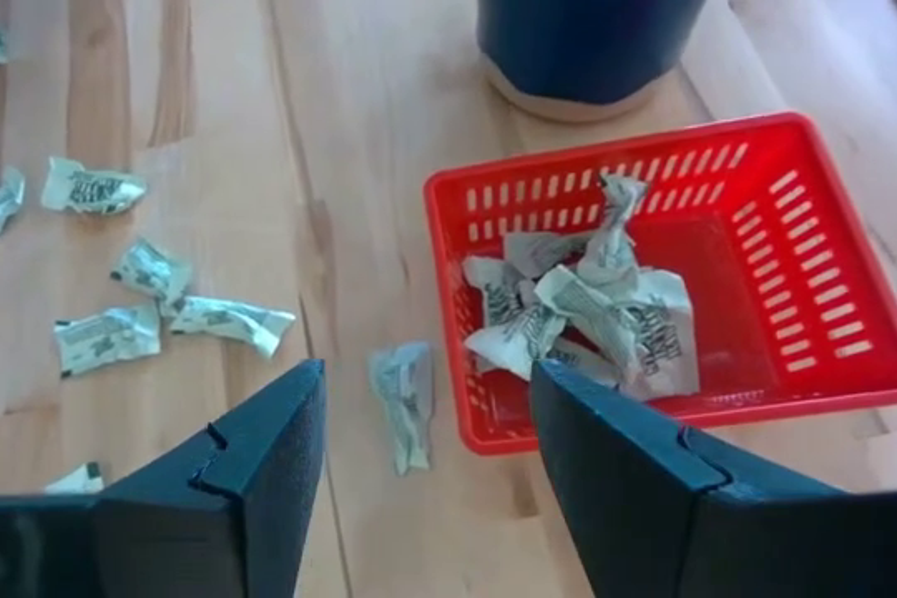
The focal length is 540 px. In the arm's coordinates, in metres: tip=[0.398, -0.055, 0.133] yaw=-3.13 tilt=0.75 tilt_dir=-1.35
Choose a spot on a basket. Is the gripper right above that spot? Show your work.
Basket: pixel (841, 284)
Spot straight below the gripper: (465, 437)
Error right in the picture ≈ 0.139 m
Error up in the picture ≈ 0.052 m
Picture right, in the arm's axes = (cos(yaw), sin(yaw)) = (cos(-3.13), sin(-3.13)) = (-1.000, -0.012)
Picture up, in the arm's axes = (-sin(yaw), cos(yaw)) = (0.012, -1.000)
Move = error right × picture right + error up × picture up = 0.139 × (-1.000, -0.012) + 0.052 × (0.012, -1.000) = (-0.138, -0.054) m
New position = tip + move = (0.398, -0.055) + (-0.138, -0.054) = (0.260, -0.109) m
Distance to move = √((-0.138)² + (-0.054)²) = 0.148 m
Lined up (within 0.02 m)? 0.148 ≥ 0.02, so no
